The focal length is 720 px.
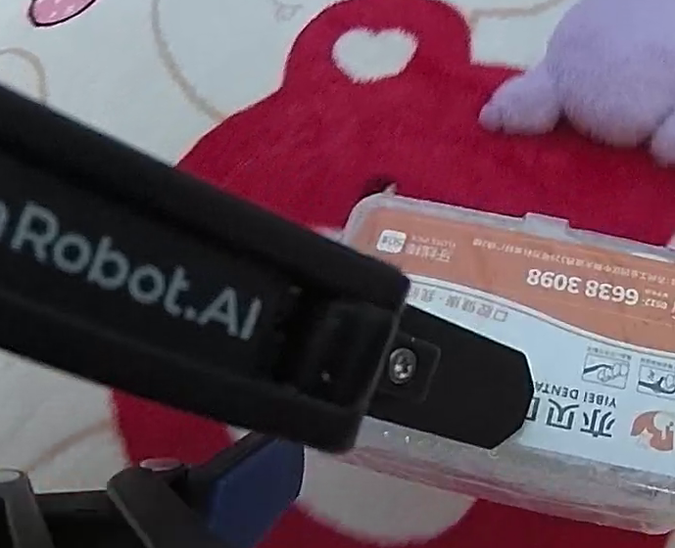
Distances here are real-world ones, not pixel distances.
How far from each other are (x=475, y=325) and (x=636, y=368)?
0.031 metres

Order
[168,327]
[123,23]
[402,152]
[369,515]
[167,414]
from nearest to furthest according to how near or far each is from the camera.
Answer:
[168,327]
[369,515]
[167,414]
[402,152]
[123,23]

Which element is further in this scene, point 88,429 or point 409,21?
point 409,21

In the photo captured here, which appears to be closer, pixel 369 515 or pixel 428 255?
pixel 428 255

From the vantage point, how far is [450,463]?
0.415ft

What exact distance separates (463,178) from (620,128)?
0.189 feet

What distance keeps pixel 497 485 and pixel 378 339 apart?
0.238 ft

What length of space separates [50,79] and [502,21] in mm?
230

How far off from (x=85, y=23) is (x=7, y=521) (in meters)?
0.349

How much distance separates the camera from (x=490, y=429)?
11.5cm

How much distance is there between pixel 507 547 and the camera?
0.613 feet

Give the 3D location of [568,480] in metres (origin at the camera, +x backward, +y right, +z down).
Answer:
(-0.117, 0.039, 0.036)

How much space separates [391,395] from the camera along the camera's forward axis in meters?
0.097

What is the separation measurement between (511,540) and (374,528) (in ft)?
0.128

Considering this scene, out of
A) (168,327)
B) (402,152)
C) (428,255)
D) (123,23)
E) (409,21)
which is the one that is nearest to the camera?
(168,327)

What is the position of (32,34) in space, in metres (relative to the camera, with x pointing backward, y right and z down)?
(-0.384, -0.183, -0.135)

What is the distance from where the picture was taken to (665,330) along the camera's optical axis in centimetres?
12.3

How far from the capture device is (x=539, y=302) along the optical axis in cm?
13.2

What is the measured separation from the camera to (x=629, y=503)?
0.113 m

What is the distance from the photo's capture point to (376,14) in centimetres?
31.2

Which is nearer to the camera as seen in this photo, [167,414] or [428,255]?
[428,255]

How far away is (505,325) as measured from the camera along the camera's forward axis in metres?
0.131

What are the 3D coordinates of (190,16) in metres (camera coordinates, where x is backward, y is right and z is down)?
(-0.349, -0.078, -0.128)
